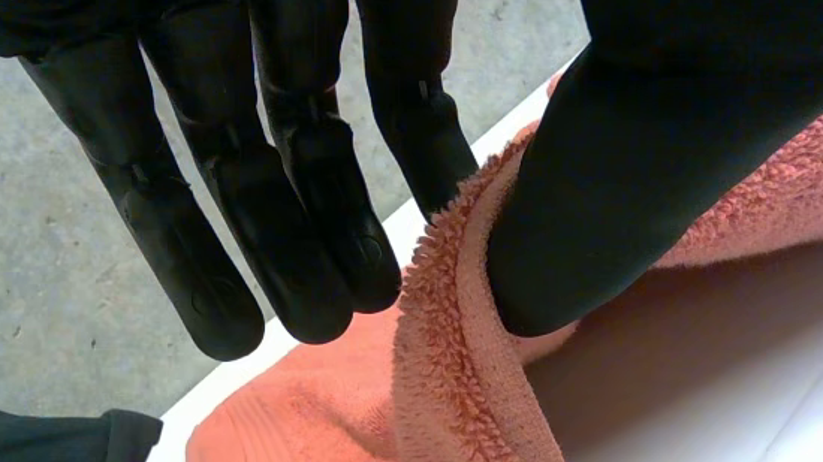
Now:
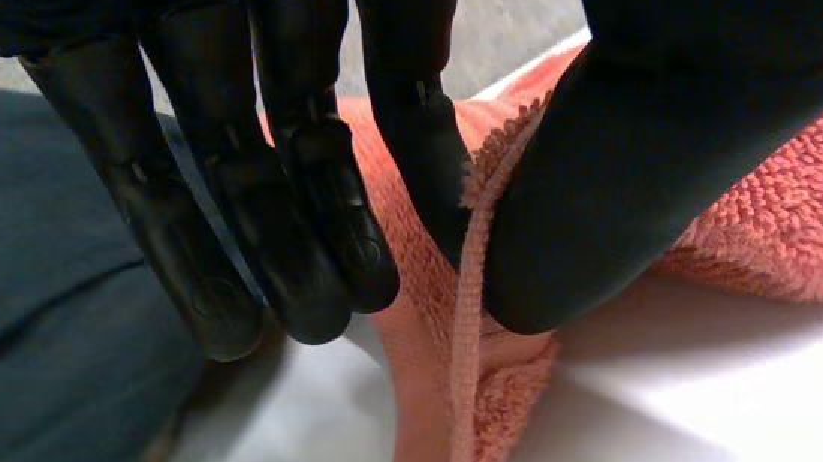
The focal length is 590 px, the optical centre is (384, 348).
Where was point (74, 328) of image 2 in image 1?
out of view
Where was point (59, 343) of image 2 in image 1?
out of view
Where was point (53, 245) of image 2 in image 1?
out of view
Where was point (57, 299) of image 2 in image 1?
out of view
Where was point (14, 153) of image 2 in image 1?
out of view
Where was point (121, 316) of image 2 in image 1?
out of view
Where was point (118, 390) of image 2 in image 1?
out of view
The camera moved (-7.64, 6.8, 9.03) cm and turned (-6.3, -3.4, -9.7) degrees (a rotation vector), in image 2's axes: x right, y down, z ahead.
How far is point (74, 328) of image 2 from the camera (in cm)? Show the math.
In image 1: out of view, so can't triangulate
Depth by eye ≈ 16.5 cm
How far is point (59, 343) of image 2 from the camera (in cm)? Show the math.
In image 1: out of view, so can't triangulate
Depth by eye ≈ 16.1 cm
